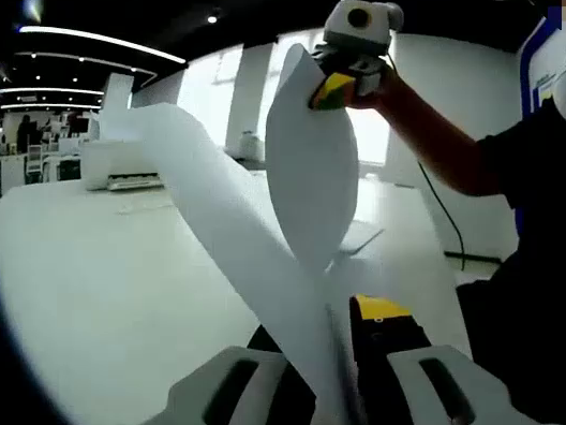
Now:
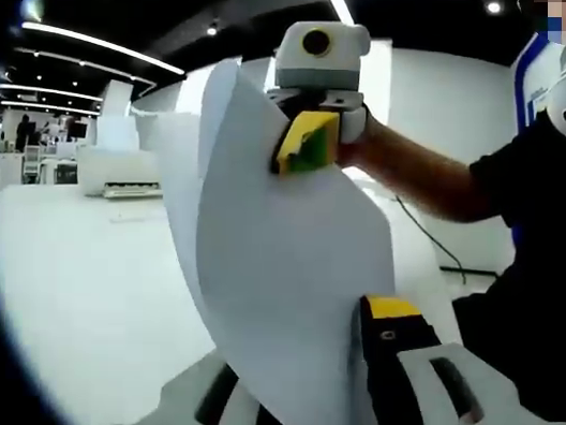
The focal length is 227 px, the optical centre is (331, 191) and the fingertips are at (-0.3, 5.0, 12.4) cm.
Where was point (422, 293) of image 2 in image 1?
[426, 280]
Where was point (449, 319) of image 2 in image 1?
[451, 308]
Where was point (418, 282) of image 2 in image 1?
[421, 268]
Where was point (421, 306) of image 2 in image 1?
[425, 293]
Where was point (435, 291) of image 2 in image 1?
[438, 278]
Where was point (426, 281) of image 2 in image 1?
[428, 268]
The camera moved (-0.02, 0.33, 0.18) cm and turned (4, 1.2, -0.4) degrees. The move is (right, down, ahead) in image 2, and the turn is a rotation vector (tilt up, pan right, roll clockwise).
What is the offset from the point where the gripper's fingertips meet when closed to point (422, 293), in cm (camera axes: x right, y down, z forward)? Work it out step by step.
Match in image 1: (426, 280)
Lens distortion: too large to triangulate
Estimated depth: about 25.6 cm
Right of the camera: about 11.8 cm
Down from the camera: about 13.3 cm
Offset = (right, down, depth) - fingertips = (11.8, 13.3, 25.6) - (-0.3, 5.0, 12.4) = (12.1, 8.3, 13.2) cm
Between the fingers? no
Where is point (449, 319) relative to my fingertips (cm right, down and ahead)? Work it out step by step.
Match in image 1: (451, 308)
Lens distortion: too large to triangulate
Estimated depth: about 19.1 cm
Right of the camera: about 12.7 cm
Down from the camera: about 13.8 cm
Offset = (right, down, depth) - fingertips = (12.7, 13.8, 19.1) - (-0.3, 5.0, 12.4) = (13.0, 8.8, 6.7) cm
Between the fingers? no
